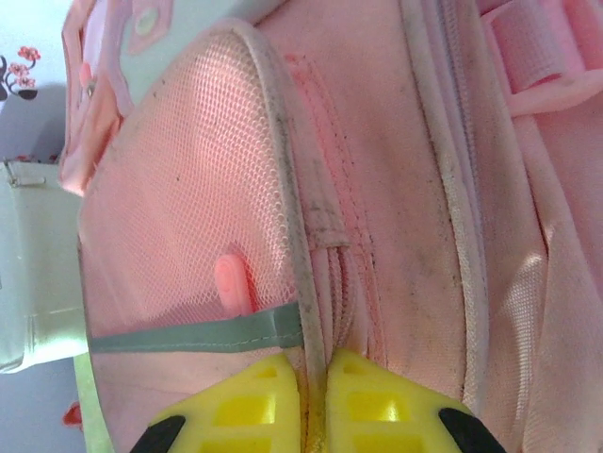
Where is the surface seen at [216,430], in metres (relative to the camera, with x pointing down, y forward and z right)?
(0.033, 0.060, -0.014)

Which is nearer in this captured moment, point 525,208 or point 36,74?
point 525,208

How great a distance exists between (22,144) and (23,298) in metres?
0.271

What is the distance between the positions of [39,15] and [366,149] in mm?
422

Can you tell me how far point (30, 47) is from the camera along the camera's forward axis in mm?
400

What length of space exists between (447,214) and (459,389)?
57mm

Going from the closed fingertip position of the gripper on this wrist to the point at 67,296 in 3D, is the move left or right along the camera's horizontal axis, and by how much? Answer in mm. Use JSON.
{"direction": "left", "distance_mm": 286}

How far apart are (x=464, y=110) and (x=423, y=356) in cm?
8.6

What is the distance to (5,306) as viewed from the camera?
45.3 centimetres

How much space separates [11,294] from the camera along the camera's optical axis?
0.435 meters

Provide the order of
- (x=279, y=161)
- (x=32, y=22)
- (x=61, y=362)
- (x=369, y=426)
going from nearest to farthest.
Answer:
1. (x=369, y=426)
2. (x=279, y=161)
3. (x=32, y=22)
4. (x=61, y=362)

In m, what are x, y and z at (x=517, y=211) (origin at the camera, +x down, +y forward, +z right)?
(-0.005, 0.131, 0.077)

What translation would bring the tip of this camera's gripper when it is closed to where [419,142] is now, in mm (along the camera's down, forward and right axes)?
(-65, 31, 37)

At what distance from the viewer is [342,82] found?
0.414 ft

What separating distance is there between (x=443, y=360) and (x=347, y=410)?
0.221 ft

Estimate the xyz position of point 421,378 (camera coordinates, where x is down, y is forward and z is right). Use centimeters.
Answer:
(4.9, 11.8, 3.8)

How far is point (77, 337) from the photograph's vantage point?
442 mm

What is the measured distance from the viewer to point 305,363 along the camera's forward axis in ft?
0.276

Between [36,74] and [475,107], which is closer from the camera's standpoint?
[475,107]

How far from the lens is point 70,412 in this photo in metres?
0.617

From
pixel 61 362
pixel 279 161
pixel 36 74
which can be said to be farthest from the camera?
pixel 61 362

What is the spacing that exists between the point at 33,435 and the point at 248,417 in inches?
28.31

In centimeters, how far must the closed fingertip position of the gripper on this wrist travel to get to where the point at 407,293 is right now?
4.4

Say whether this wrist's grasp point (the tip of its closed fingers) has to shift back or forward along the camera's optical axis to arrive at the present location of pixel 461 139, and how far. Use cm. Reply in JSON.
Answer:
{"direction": "forward", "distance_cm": 3.3}

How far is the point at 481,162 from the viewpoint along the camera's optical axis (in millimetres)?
132

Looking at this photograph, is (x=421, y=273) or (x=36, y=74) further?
(x=36, y=74)

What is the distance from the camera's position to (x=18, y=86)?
445 mm
